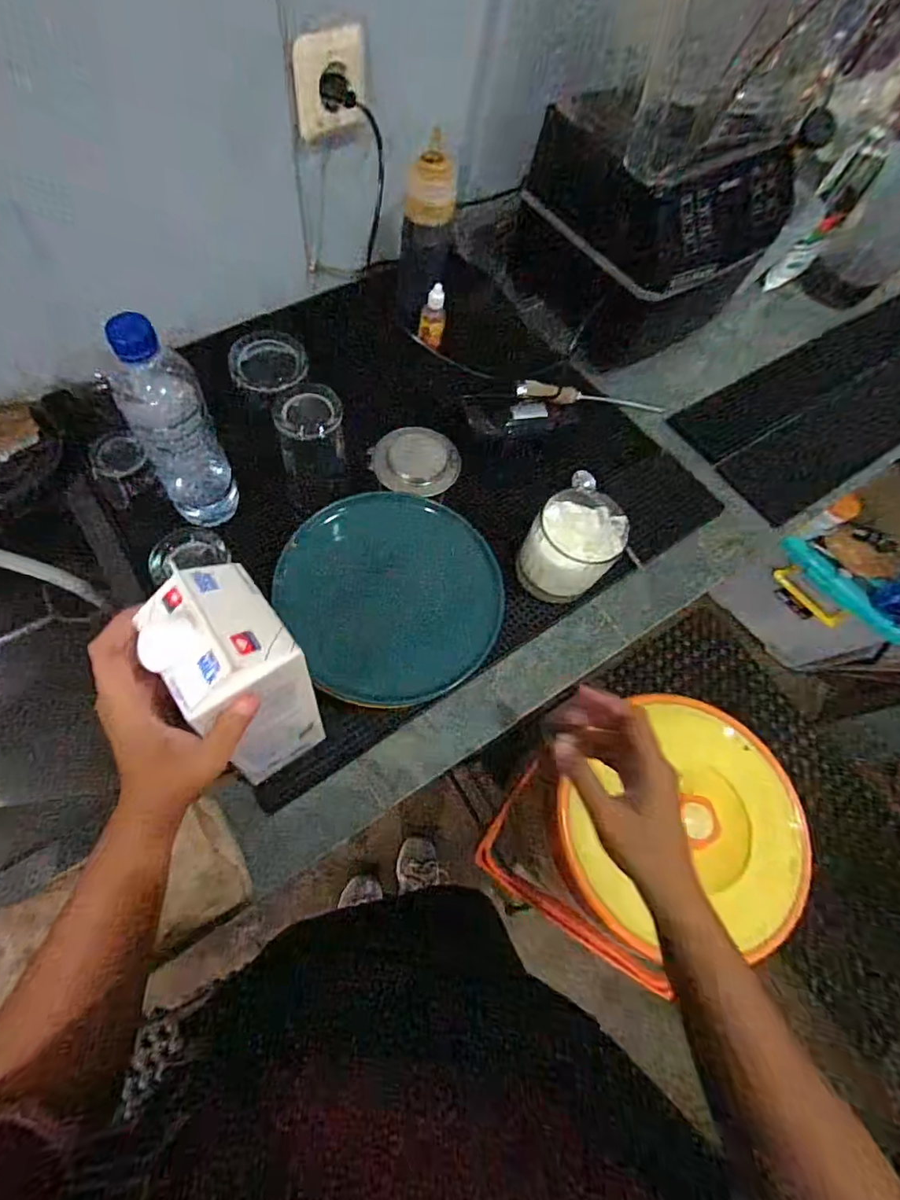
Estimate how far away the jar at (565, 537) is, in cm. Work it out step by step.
Edge pixels: (523, 589), (613, 499)
True size ≈ 12.5 cm
Size in pixels = √((613 - 523)² + (589 - 499)²) = 127 px
Focal length ≈ 520 px
Distance from the camera = focal length · true size / size in pixels = 520 · 12.5 / 127 = 51.2 cm
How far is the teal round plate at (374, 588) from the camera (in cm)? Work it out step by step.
Edge pixels: (270, 600), (505, 600)
True size ≈ 22.1 cm
Size in pixels = 505 - 270 = 235 px
Distance from the camera = focal length · true size / size in pixels = 520 · 22.1 / 235 = 48.9 cm
